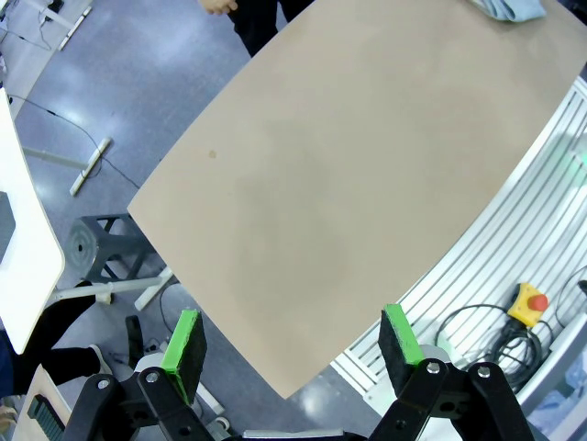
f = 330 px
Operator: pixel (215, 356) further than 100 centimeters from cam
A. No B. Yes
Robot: B.
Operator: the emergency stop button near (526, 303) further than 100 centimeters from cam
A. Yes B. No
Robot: B.
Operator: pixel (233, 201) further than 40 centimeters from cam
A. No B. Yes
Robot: B.
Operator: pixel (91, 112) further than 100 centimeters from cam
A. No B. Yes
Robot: B.
